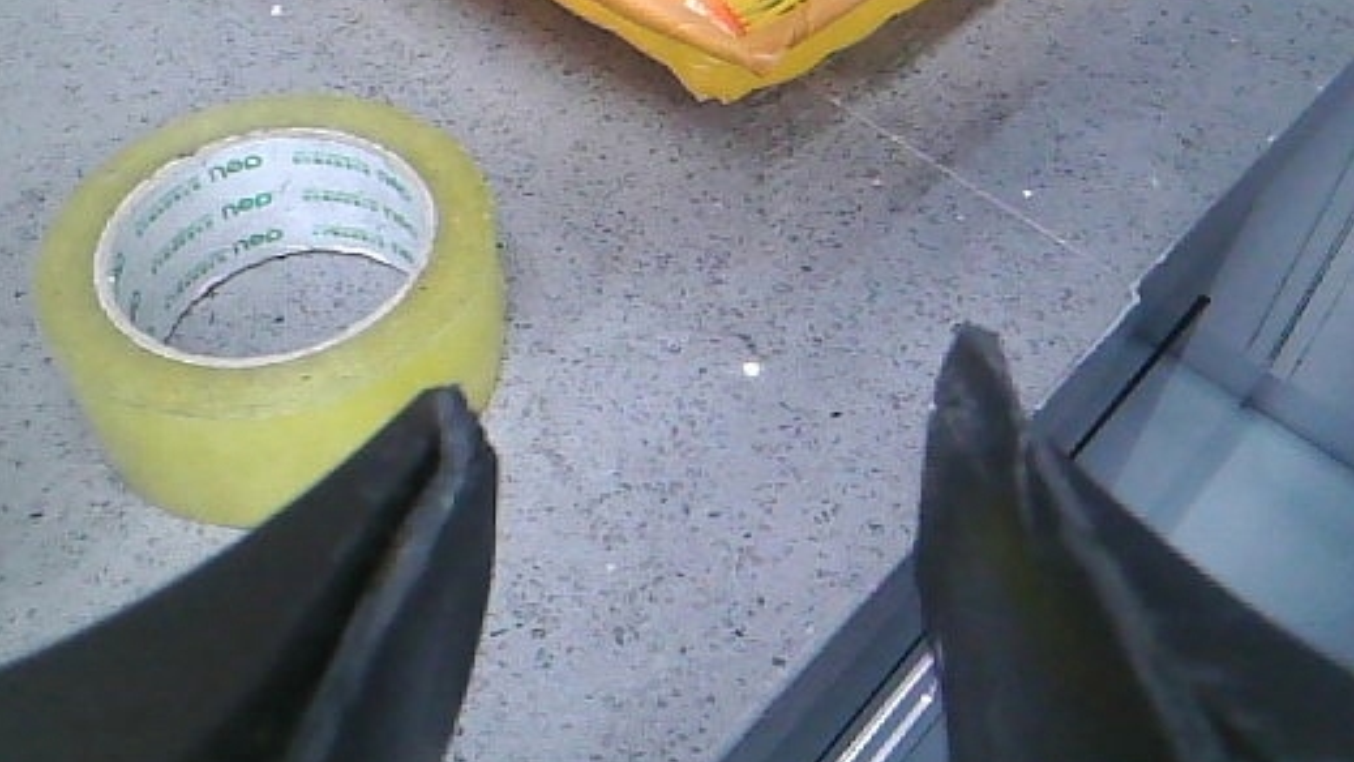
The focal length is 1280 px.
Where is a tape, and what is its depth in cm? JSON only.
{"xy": [241, 186], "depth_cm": 36.4}
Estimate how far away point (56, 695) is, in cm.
6.9
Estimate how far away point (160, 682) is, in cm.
7.0
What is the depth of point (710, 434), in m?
0.350
